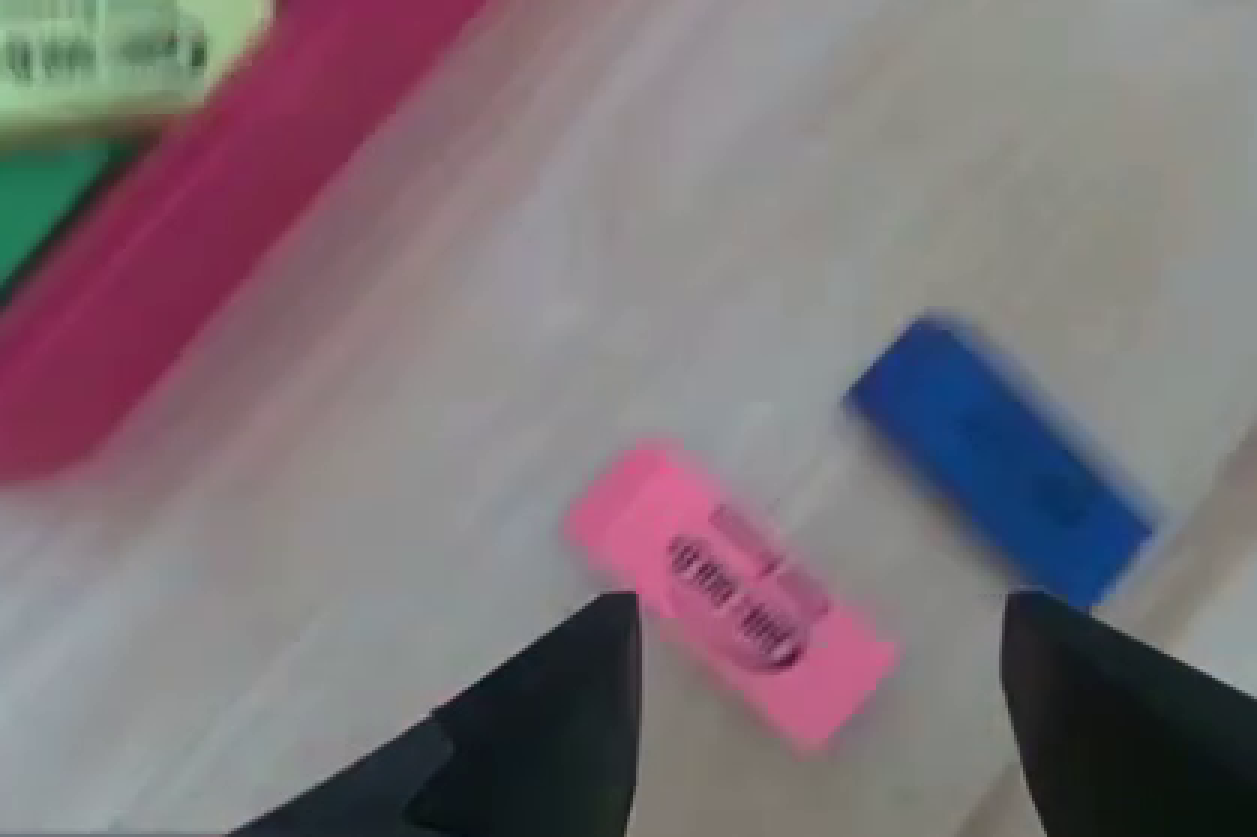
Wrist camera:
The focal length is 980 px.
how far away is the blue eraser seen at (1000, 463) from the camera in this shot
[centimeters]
14.9 cm
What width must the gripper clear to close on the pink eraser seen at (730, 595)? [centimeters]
1.9 cm
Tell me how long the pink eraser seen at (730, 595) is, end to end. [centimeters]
5.1 cm
